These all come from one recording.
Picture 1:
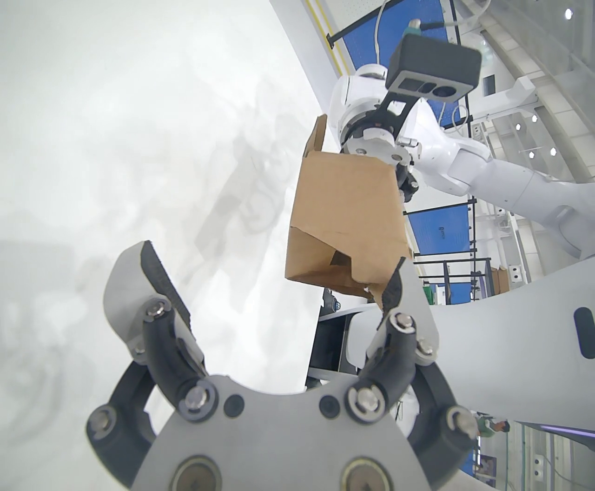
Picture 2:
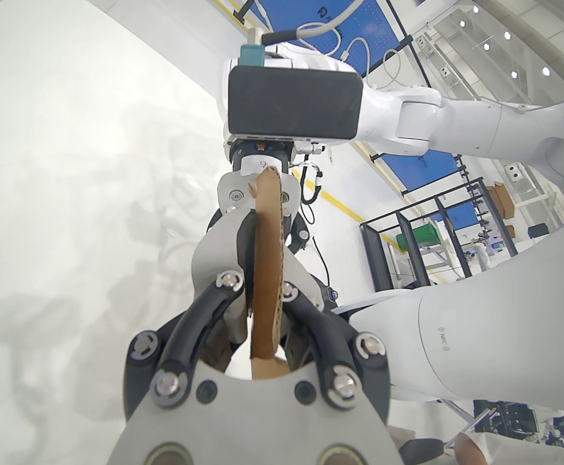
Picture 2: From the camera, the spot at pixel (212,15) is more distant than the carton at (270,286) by one hundred seventy-nine centimetres.
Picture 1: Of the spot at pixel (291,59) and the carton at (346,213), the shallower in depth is the carton at (346,213).
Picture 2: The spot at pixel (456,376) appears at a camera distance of forty centimetres.
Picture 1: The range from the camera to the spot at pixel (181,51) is twenty-six centimetres.
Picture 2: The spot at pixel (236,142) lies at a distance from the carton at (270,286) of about sixteen centimetres.
